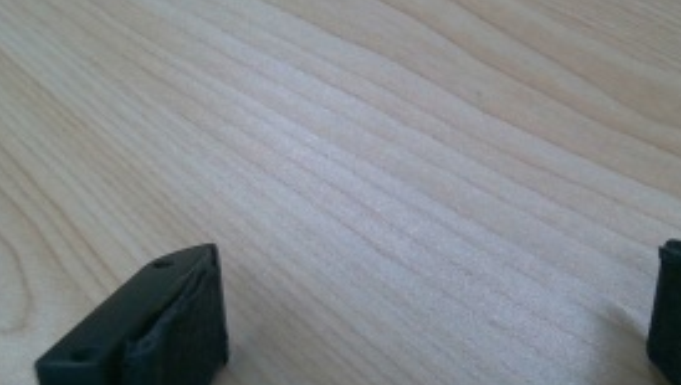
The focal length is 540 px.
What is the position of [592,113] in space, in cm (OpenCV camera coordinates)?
(6.1, -1.9, 12.7)

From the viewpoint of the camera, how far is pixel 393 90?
13.6 cm

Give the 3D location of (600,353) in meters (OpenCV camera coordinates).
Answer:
(0.050, 0.031, 0.097)

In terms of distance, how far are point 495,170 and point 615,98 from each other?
3.8cm

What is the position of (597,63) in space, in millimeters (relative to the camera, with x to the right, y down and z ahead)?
(66, -33, 136)

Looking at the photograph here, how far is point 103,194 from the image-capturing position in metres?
0.125

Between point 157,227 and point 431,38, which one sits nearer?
point 157,227

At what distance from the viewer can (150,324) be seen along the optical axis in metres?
0.066

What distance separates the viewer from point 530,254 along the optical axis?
0.357ft

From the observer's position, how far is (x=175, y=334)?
6.9 cm

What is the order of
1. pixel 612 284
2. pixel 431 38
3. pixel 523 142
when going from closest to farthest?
1. pixel 612 284
2. pixel 523 142
3. pixel 431 38

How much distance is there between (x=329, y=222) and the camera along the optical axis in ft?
0.383

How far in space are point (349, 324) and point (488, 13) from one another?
95 mm

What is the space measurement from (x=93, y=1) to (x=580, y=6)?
136 mm

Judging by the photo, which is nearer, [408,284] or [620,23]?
[408,284]

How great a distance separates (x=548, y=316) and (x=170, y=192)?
0.278ft

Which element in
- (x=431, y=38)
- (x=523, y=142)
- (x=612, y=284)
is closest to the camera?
(x=612, y=284)

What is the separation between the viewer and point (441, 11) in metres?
0.150

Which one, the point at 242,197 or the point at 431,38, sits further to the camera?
the point at 431,38

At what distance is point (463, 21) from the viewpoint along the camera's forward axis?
0.148m

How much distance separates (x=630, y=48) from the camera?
0.138 meters

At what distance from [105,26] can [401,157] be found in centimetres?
9.1
